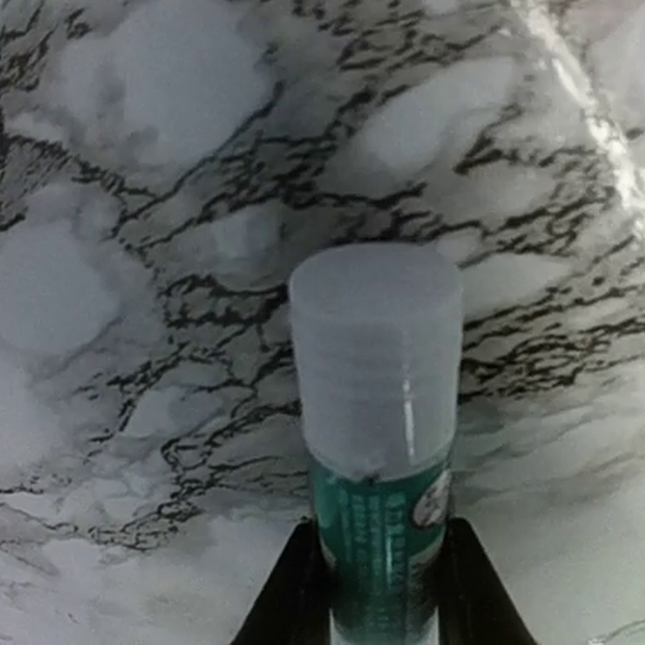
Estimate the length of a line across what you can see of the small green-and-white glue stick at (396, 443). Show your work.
True size ≈ 1.7 cm
Opposite edges: (308, 443), (452, 443)
Size in the image = 452 - 308 = 144 px
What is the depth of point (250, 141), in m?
0.069
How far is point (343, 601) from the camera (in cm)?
7.3
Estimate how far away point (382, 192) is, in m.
0.070
